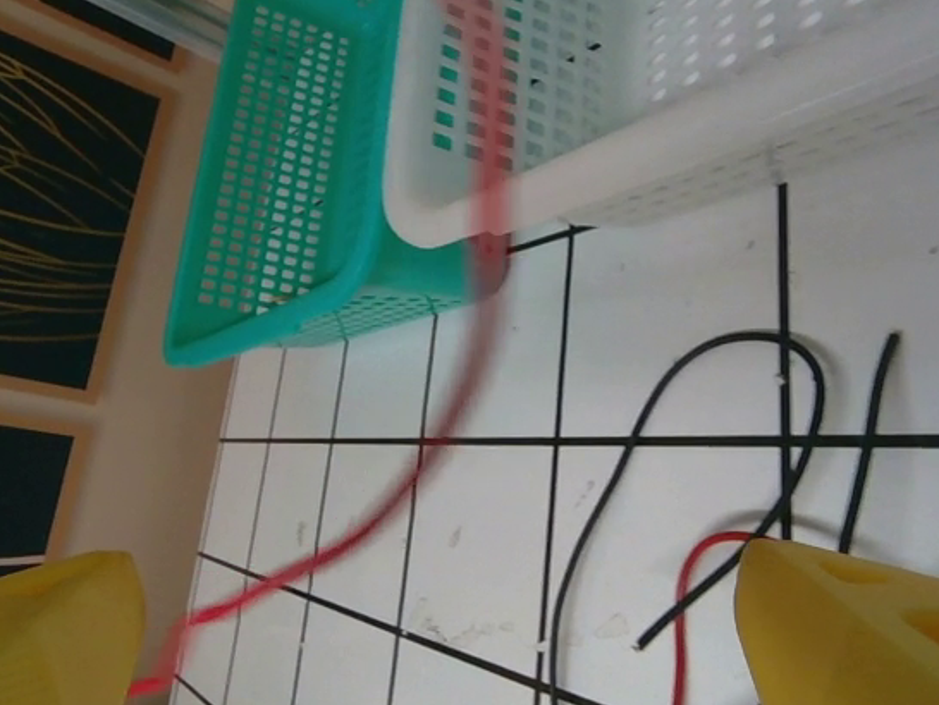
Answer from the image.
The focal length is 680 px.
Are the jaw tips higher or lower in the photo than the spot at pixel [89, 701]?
higher
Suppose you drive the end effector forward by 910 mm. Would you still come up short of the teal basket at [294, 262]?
nope
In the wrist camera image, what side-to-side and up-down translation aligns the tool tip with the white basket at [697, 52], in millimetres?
right 114, then up 52
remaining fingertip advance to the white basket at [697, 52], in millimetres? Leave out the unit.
240
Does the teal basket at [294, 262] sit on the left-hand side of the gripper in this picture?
yep
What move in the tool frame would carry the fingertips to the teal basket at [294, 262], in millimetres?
left 97, then down 107, then forward 411
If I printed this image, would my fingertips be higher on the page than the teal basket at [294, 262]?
nope
